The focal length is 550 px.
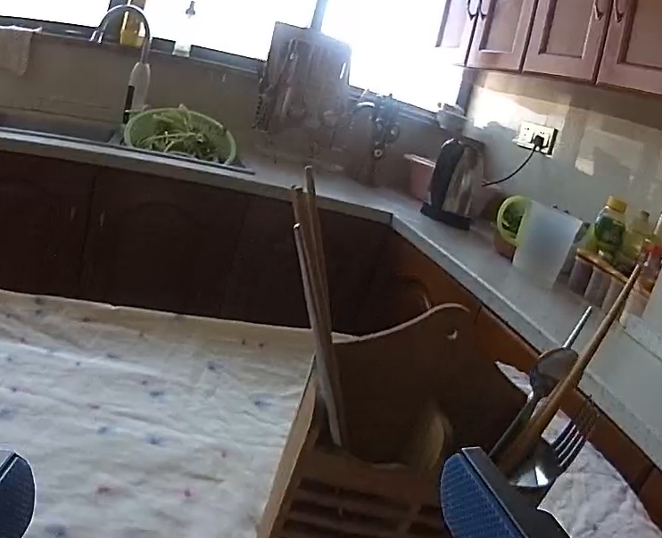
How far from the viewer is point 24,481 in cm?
8.9

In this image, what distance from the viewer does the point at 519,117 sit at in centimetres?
182.1

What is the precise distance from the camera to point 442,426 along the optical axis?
0.913 feet

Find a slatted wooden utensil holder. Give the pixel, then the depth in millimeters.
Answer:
[362,525], 280 millimeters

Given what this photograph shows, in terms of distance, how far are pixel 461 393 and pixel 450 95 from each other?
1977 mm

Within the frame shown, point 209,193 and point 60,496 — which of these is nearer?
point 60,496

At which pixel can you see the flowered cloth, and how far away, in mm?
[81, 431], 371 mm

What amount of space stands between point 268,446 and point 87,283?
3.116ft

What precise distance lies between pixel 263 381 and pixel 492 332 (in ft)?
1.776

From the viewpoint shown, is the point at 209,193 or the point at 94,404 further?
the point at 209,193

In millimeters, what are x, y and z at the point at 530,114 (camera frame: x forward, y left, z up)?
(1762, -698, 527)

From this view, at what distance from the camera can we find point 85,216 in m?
1.164

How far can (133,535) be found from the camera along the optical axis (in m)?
0.298

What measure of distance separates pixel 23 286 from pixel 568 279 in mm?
1318

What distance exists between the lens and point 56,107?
1518mm

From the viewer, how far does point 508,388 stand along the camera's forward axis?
329 mm

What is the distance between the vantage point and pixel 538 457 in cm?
29.6

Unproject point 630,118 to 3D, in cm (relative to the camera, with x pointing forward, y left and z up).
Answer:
(128.5, -81.7, 40.4)
